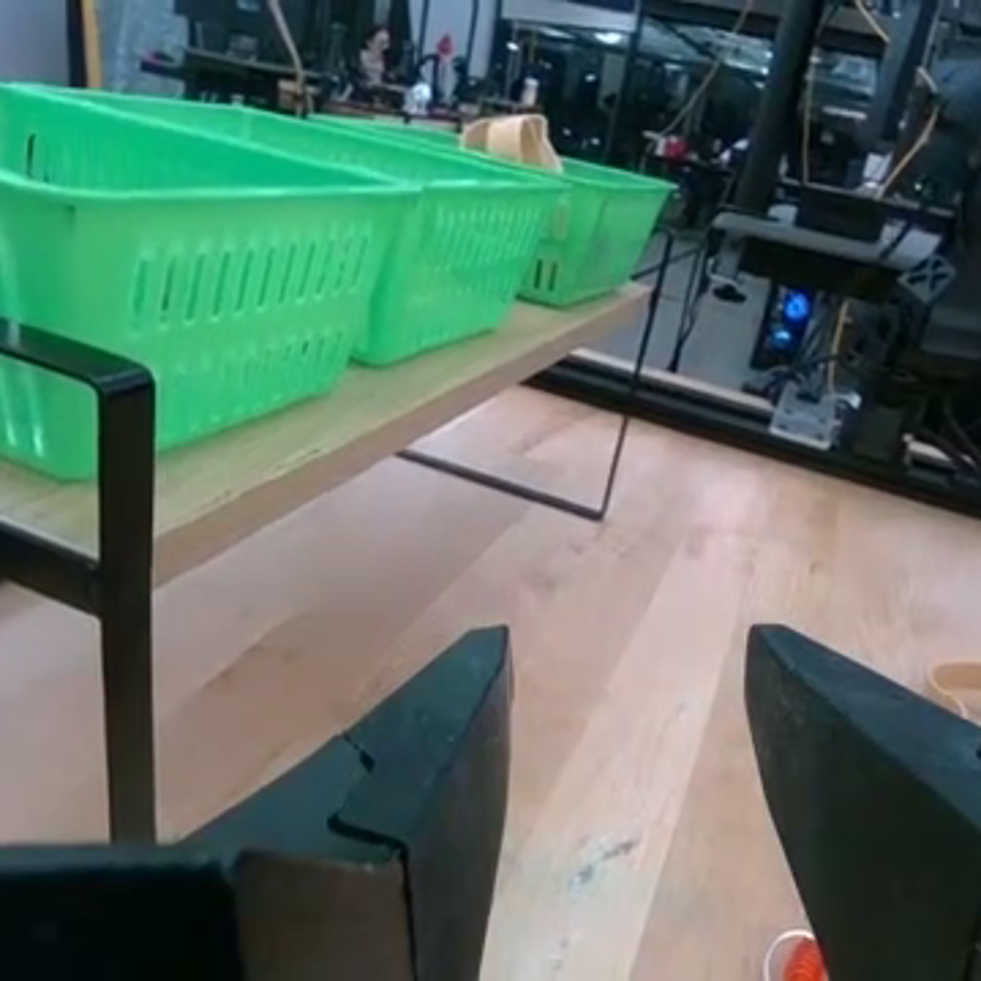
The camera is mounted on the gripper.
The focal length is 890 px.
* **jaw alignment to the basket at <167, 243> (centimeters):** left by 8; up by 5
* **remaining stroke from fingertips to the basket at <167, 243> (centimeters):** 6
